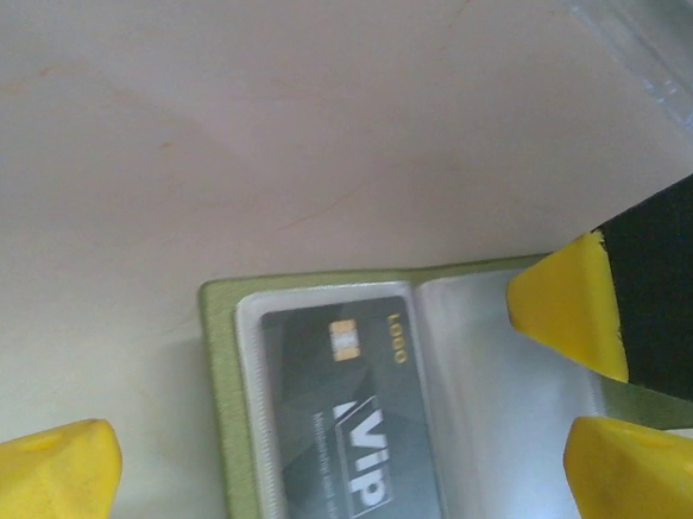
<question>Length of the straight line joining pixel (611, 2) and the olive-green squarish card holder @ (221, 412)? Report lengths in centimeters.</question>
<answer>The direct distance between pixel (611, 2) and the olive-green squarish card holder @ (221, 412) works out to 25.4 cm.</answer>
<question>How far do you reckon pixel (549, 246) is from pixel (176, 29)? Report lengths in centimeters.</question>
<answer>As the crow flies, pixel (549, 246) to pixel (176, 29) is 16.4 cm.</answer>
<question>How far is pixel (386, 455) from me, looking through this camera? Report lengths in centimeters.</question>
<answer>The image puts pixel (386, 455) at a depth of 13.6 cm.</answer>
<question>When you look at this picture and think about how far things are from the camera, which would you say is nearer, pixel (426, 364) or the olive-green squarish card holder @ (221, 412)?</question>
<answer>Of pixel (426, 364) and the olive-green squarish card holder @ (221, 412), the lower depth value goes to the olive-green squarish card holder @ (221, 412).</answer>
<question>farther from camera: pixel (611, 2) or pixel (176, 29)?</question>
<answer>When pixel (611, 2) and pixel (176, 29) are compared by camera distance, the farther is pixel (611, 2).</answer>
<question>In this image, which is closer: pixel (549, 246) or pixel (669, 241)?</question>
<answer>Between pixel (549, 246) and pixel (669, 241), the one that comes first in depth is pixel (669, 241).</answer>
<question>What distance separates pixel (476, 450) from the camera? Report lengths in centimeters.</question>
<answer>Pixel (476, 450) has a depth from the camera of 15.7 cm.</answer>
